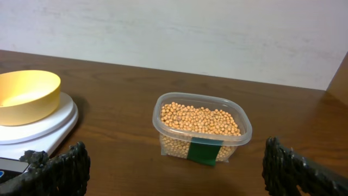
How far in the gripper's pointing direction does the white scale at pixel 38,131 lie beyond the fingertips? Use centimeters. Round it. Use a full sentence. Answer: Ignoring sideways offset, the white scale at pixel 38,131 is ahead of the fingertips along the approach axis by 15 cm.
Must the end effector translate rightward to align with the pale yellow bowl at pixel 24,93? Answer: nope
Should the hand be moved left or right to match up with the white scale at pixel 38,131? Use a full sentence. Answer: To bring the tool in line with the white scale at pixel 38,131, nudge it left.
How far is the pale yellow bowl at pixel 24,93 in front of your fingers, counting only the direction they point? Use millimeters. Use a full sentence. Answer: Only counting the approach direction, the pale yellow bowl at pixel 24,93 is forward of the fingertip plane by 220 mm.
